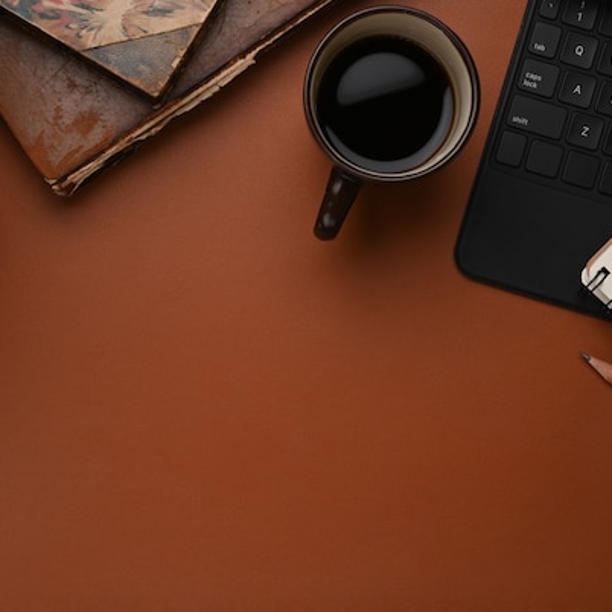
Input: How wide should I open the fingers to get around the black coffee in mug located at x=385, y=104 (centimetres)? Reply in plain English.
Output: Close to 6.3 cm.
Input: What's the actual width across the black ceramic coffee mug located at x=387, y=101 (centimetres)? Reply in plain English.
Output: Somewhere near 8.0 cm.
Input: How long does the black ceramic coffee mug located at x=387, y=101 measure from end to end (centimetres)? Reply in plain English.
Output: It's about 11.6 cm long.
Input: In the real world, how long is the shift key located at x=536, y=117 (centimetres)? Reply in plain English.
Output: I'd say 2.6 cm.
